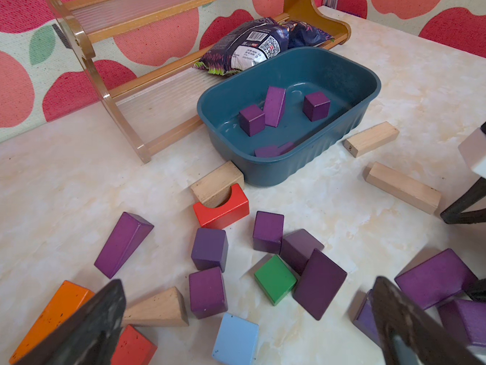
Give me the width of the purple brick at <209, 292>, please. [metres]
Around 0.031 metres across.
Depth reading at the light-blue block at <236, 337> (metres)?
That's 0.190 metres.
Not the pixel distance, the real one: how far is the light-blue block at <236, 337> from the teal storage bin at <282, 168> (metres)?
About 0.153 metres.
